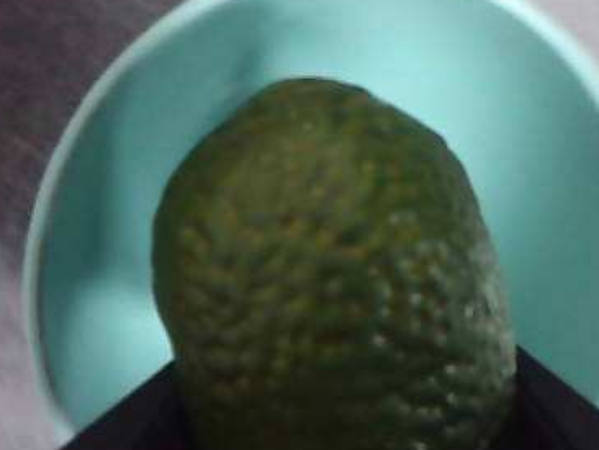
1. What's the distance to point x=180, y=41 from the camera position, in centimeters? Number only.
13.5
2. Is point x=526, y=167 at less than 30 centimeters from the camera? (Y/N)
Y
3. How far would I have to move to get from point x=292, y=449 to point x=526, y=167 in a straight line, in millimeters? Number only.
102
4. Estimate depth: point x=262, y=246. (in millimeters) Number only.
88
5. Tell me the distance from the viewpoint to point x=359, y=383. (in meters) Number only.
0.085
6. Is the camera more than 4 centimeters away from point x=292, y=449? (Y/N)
Y
